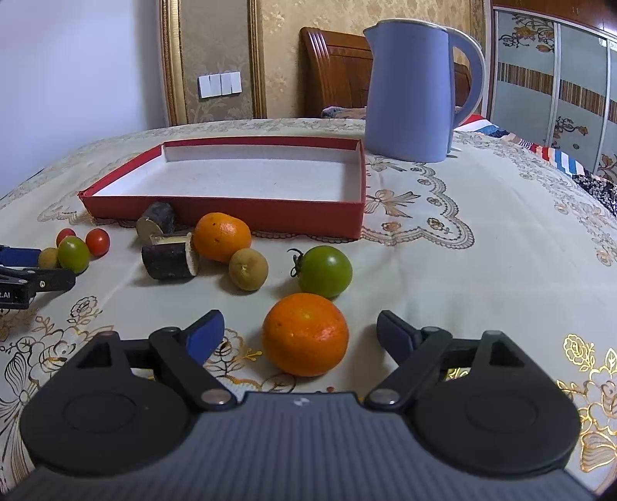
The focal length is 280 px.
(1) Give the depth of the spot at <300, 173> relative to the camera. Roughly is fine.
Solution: Approx. 0.35 m.
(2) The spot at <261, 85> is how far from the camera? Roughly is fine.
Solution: Approx. 1.05 m.
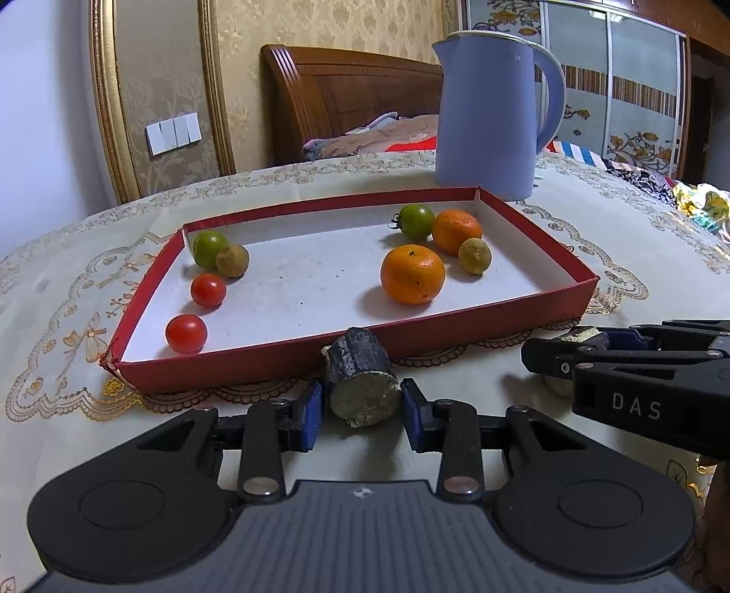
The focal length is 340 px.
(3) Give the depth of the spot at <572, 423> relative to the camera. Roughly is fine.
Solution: Approx. 0.15 m.
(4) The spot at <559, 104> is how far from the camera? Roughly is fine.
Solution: Approx. 0.38 m.
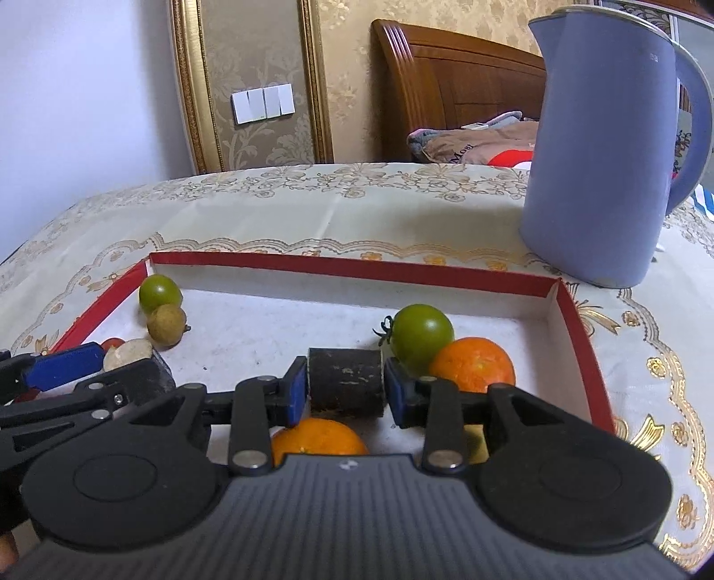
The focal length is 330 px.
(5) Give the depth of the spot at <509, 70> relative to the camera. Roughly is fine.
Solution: Approx. 1.17 m.
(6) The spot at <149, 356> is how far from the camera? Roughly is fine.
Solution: Approx. 0.16 m.
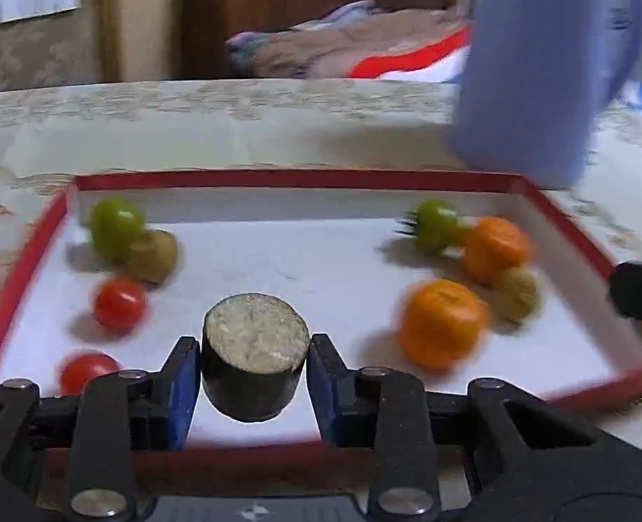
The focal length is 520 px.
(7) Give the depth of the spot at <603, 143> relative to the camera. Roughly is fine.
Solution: Approx. 0.56 m.
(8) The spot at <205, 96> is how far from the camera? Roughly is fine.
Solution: Approx. 0.54 m.
